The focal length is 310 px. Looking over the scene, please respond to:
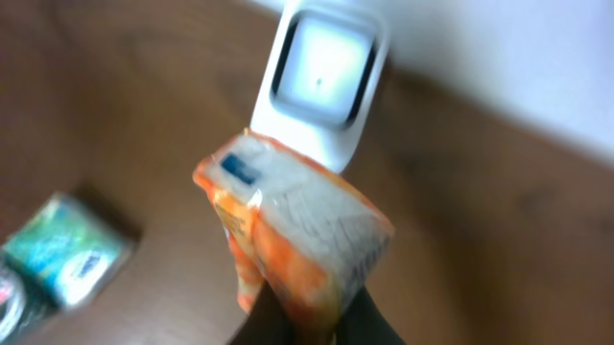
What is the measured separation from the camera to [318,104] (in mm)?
252

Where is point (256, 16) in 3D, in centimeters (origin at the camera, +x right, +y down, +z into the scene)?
(-5.2, -17.0, 34.1)

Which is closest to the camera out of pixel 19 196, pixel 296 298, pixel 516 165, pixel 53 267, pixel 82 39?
pixel 296 298

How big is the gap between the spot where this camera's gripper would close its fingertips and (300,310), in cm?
3.0

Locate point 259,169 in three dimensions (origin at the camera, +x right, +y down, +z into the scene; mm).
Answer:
(-12, -1, 84)

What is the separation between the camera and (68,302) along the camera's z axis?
0.772 ft

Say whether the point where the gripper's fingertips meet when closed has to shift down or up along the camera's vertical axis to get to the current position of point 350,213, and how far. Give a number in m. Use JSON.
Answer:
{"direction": "up", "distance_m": 0.025}

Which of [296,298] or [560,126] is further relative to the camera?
[560,126]

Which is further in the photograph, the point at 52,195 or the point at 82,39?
the point at 82,39

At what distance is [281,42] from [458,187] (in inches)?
9.12

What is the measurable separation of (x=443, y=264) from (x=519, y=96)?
0.195 m

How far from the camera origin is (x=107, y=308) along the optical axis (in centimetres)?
26.3

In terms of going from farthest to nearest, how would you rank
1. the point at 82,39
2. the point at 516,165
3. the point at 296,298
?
the point at 516,165 → the point at 82,39 → the point at 296,298

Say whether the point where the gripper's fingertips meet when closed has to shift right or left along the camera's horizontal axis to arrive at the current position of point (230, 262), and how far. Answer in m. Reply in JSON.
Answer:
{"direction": "left", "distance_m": 0.067}

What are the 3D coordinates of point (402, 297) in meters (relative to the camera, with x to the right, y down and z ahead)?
(0.094, 0.121, 0.295)

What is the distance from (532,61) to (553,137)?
12.5 centimetres

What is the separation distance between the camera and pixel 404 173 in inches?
12.73

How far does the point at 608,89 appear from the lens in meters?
0.276

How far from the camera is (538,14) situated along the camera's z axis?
23.7cm

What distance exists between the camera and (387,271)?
11.77 inches

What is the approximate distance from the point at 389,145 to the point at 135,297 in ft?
0.916

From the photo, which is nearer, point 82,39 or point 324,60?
point 324,60

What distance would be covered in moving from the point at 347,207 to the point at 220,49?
30.3 centimetres

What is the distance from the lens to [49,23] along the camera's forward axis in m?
0.310

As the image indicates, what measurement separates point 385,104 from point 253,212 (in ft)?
0.961

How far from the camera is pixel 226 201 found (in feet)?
0.263

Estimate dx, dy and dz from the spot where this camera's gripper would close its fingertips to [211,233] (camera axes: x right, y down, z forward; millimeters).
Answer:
(-85, 23, 192)
